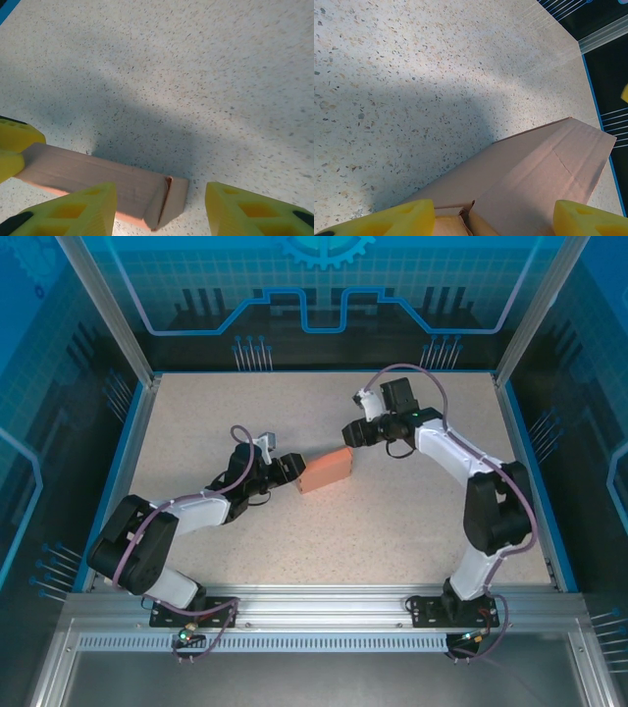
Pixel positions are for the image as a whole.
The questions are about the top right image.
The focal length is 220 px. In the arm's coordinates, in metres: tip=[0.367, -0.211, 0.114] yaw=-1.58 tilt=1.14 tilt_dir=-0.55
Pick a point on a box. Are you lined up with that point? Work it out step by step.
Box: pixel (534, 171)
Where the gripper would land if lowered vertically: (493, 210)
Error right in the picture ~ 0.027 m
Error up in the picture ~ 0.021 m
Picture right, in the arm's axes = (cos(yaw), sin(yaw)) = (cos(-1.58), sin(-1.58)) = (-0.009, -1.000)
Picture up, in the arm's axes = (-sin(yaw), cos(yaw)) = (1.000, -0.009)
Move = error right * picture right + error up * picture up = 0.027 * (-0.009, -1.000) + 0.021 * (1.000, -0.009) = (0.021, -0.027) m
Goal = tip + move = (0.367, -0.211) + (0.021, -0.027) = (0.388, -0.238) m
Distance to move = sqrt(0.021**2 + (-0.027)**2) = 0.034 m
Lined up (within 0.02 m)? 0.034 >= 0.02, so no
